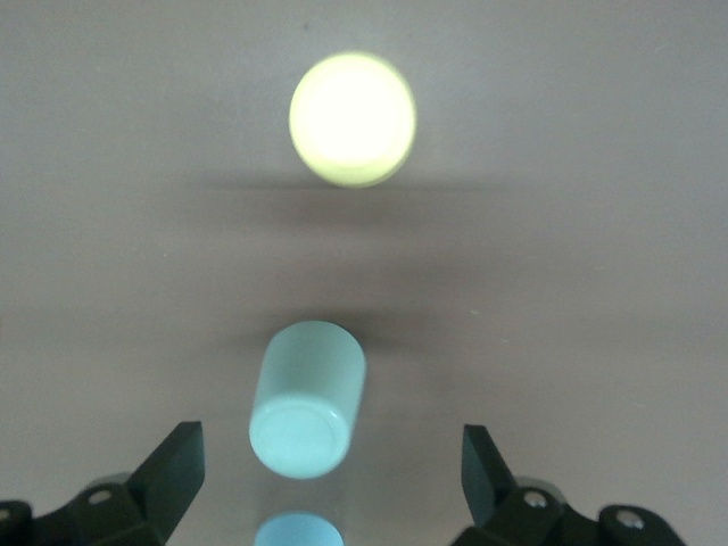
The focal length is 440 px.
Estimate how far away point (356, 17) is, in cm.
25.8
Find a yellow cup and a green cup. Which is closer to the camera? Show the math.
Yellow cup: at (354, 118), depth ≈ 19.3 cm
Green cup: at (307, 398), depth ≈ 24.1 cm
Depths: 19.3 < 24.1
Closer: yellow cup
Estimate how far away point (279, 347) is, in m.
0.294
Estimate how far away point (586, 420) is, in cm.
34.1
